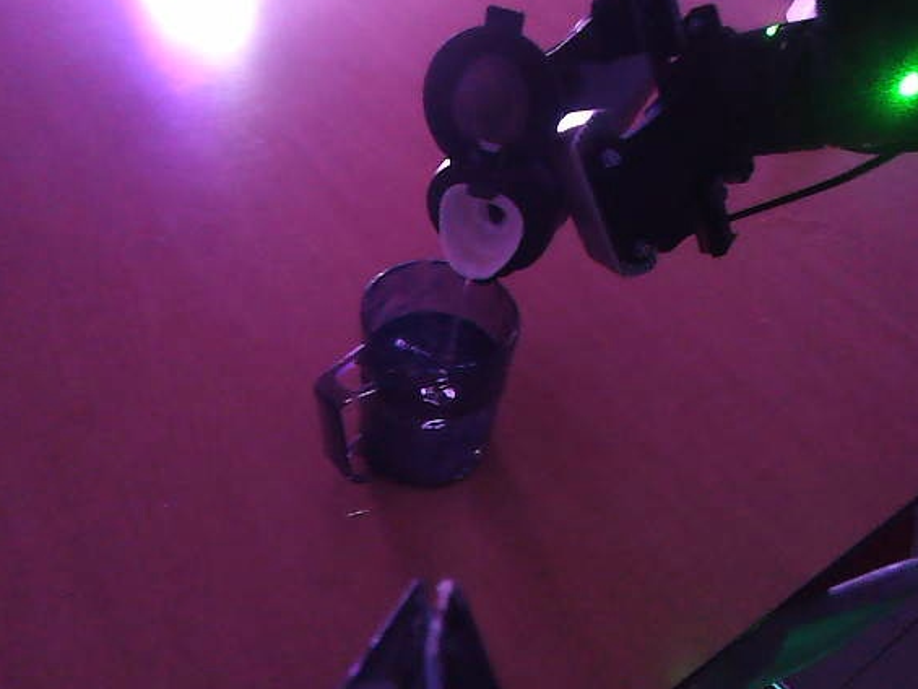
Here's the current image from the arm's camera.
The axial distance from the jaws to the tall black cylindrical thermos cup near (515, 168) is 247 mm.
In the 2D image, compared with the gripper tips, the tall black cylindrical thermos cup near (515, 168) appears higher.
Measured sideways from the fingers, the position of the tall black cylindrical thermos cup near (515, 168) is 13 mm to the right.
